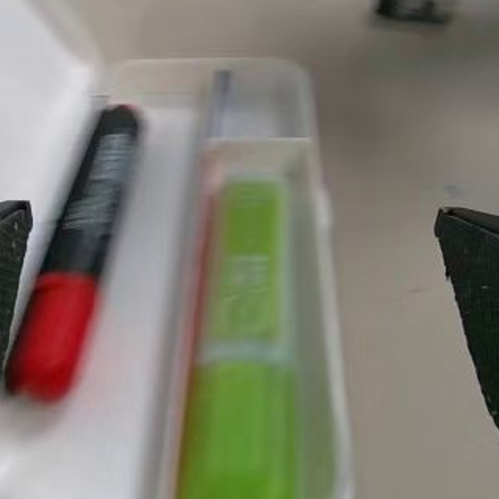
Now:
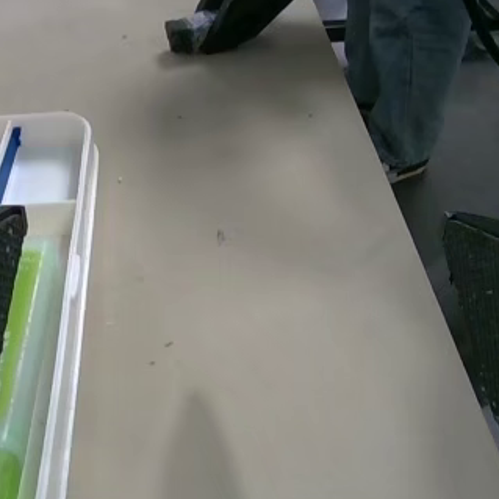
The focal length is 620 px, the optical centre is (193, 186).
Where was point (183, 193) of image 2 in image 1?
[409, 144]
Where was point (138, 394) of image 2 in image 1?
[401, 332]
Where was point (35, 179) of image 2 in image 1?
[251, 120]
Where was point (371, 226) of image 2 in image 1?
out of view
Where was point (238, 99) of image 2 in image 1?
[448, 60]
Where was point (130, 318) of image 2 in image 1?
[377, 258]
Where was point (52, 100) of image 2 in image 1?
[252, 51]
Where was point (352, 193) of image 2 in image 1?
out of view
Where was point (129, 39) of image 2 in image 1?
[320, 0]
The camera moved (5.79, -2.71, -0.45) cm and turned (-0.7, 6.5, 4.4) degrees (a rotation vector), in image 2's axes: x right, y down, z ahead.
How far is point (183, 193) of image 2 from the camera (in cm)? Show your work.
Match in image 1: (409, 144)
Lens distortion: small
With the camera's turn undone = (409, 144) rotated by (0.7, -6.5, -4.4) degrees = (329, 125)
Shift in x = 329 − 183 = 146 px
Pixels from centre = 329 − 193 = 136 px
Depth = (focal length × move right − pixels from centre × move ahead) / shift = (620 × 5.79 − 136 × (-0.45)) / 146 = (3589.8 − (-61.2)) / 146 = 3651 / 146 = 25.0 cm
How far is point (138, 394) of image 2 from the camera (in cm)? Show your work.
Match in image 1: (401, 332)
Lens distortion: small
With the camera's turn undone = (401, 332) rotated by (0.7, -6.5, -4.4) degrees = (335, 306)
Shift in x = 335 − 138 = 197 px
Pixels from centre = 335 − 193 = 142 px
Depth = (focal length × move right − pixels from centre × move ahead) / shift = (620 × 5.79 − 142 × (-0.45)) / 197 = (3589.8 − (-63.9)) / 197 = 3653.7 / 197 = 18.5 cm
